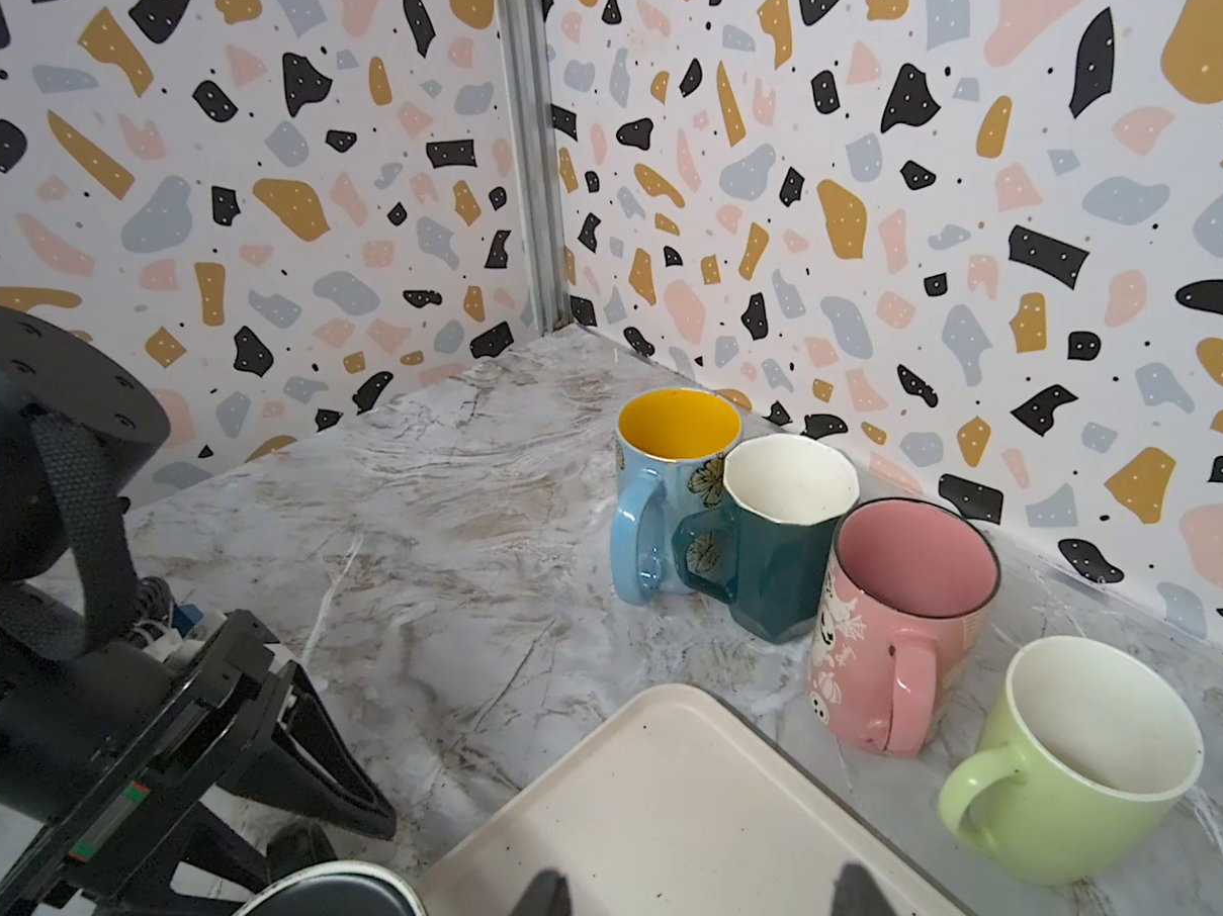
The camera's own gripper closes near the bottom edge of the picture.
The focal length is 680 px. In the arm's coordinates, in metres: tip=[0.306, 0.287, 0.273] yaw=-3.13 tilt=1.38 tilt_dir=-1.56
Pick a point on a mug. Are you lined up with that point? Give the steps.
Mug: pixel (1090, 699)
Going straight down, the gripper lands: below the image
Error right in the image ≈ 0.203 m
Error up in the image ≈ 0.173 m
Image right, in the arm's axes = (cos(yaw), sin(yaw)) = (cos(-3.13), sin(-3.13)) = (-1.000, -0.012)
Image up, in the arm's axes = (-sin(yaw), cos(yaw)) = (0.012, -1.000)
Move = error right × image right + error up × image up = 0.203 × (-1.000, -0.012) + 0.173 × (0.012, -1.000) = (-0.201, -0.175) m
Goal = tip + move = (0.306, 0.287) + (-0.201, -0.175) = (0.105, 0.112) m
Length of the move = √((-0.201)² + (-0.175)²) = 0.267 m
Lined up (within 0.02 m)? 0.267 ≥ 0.02, so no
